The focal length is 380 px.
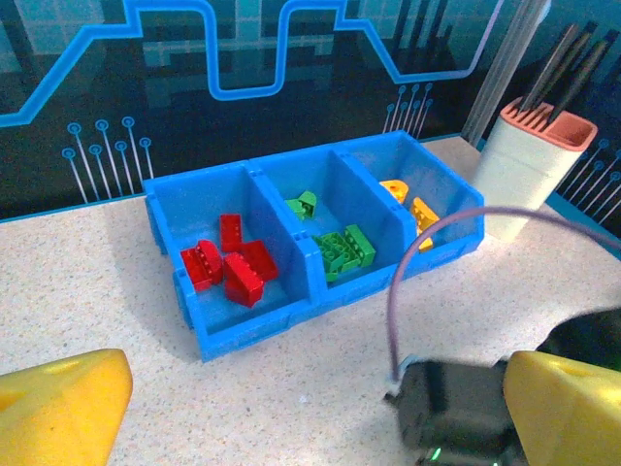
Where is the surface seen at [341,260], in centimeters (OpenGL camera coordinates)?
(4.4, -4.0, -54.2)

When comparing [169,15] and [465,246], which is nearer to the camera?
[169,15]

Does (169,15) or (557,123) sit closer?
(169,15)

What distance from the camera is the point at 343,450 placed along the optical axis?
40.7 centimetres

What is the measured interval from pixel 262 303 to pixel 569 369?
46.3cm

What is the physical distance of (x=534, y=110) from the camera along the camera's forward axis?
608 millimetres

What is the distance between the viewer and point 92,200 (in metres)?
0.638

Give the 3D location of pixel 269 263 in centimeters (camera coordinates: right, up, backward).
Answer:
(-5.9, -4.5, -54.1)

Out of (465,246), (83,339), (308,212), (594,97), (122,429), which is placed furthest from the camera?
(594,97)

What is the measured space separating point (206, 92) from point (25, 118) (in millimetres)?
251

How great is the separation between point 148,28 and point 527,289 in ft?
2.257

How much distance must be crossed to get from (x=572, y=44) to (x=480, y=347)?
0.473 metres

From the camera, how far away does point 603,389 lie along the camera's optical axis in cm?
6.9

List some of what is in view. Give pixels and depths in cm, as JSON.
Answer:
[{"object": "tray", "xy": [243, 335], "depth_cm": 43.3}]

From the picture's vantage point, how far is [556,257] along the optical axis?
672 mm

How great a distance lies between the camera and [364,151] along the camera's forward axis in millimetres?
661

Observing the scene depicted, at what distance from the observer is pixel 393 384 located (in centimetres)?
46.4

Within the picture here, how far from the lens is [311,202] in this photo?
2.092 feet
